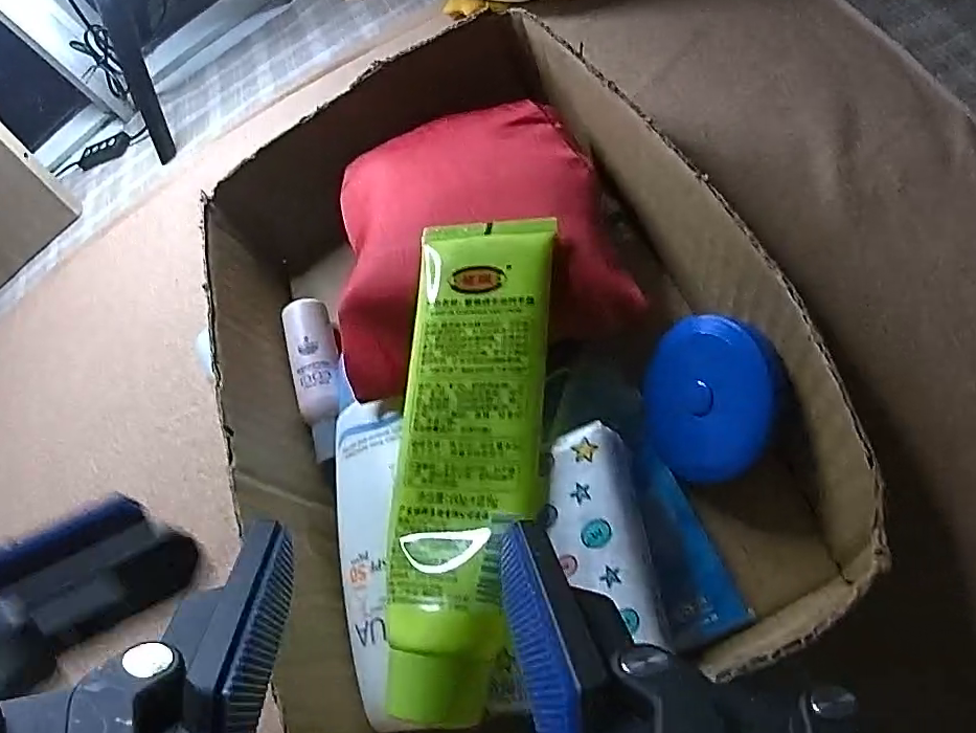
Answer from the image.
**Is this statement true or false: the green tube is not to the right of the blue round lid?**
true

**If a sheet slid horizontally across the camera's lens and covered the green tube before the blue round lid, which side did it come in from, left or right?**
left

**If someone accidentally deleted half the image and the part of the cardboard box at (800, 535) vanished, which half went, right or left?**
right

